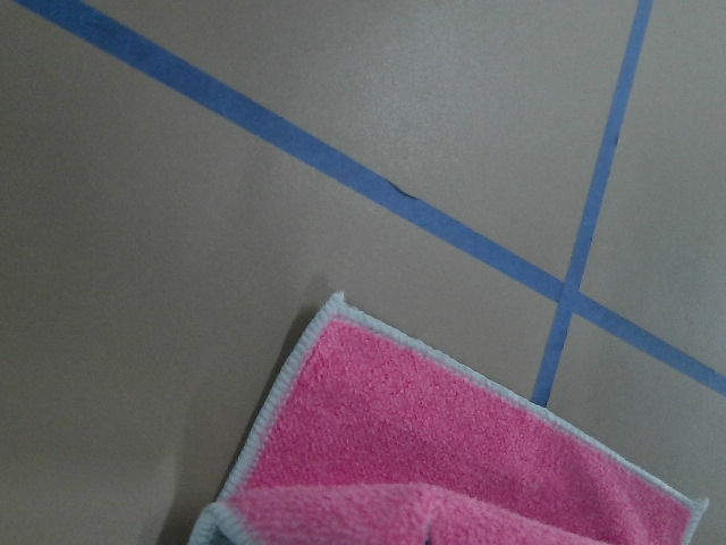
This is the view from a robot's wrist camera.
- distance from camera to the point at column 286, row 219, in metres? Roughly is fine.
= 0.18
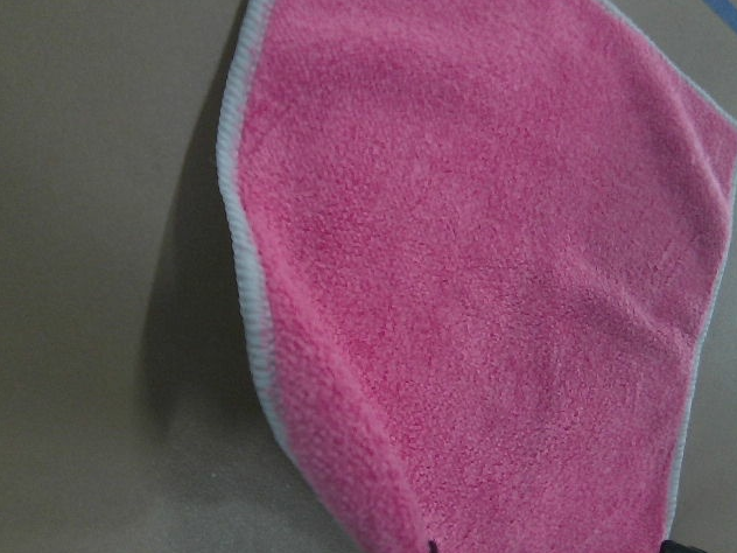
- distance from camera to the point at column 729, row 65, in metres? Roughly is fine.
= 0.26
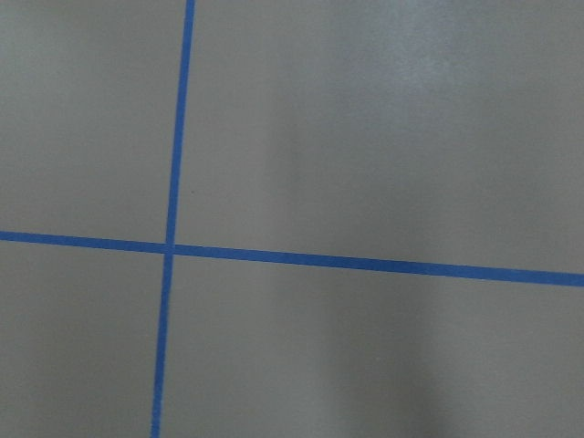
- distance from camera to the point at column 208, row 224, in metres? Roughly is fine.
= 0.40
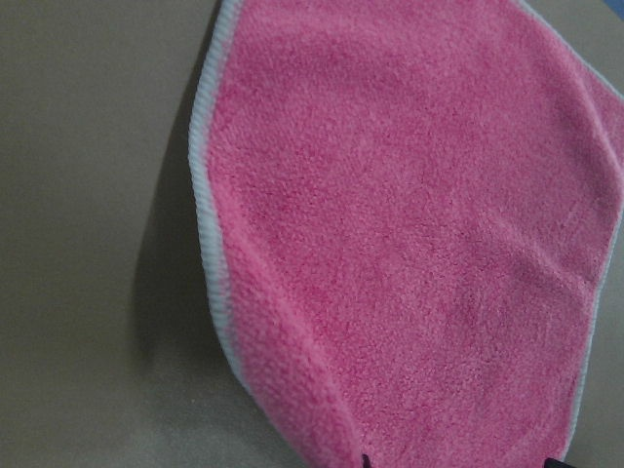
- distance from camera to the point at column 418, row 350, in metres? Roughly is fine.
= 0.20
